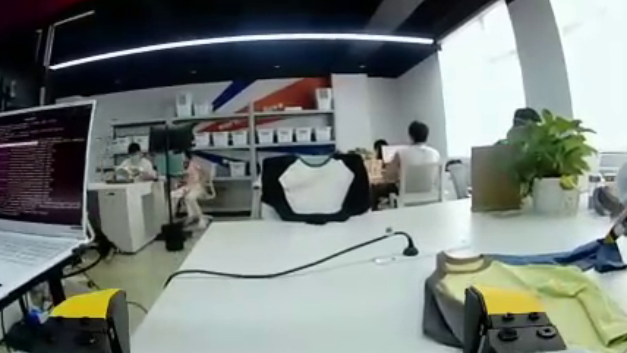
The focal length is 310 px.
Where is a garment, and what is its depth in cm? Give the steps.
Position in the image: (328, 192)
Endpoints: (261, 190), (368, 187)
Span in the image = sqrt((368 - 261)**2 + (190 - 187)**2) = 107 px
True span ~ 46.3 cm
Depth = focal length * true span / span in the image = 310 * 46.3 / 107 = 134.1 cm
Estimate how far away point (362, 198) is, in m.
1.30
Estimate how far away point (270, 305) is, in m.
0.47
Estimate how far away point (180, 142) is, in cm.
375.2
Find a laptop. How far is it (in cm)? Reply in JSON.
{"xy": [43, 180], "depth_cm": 41.2}
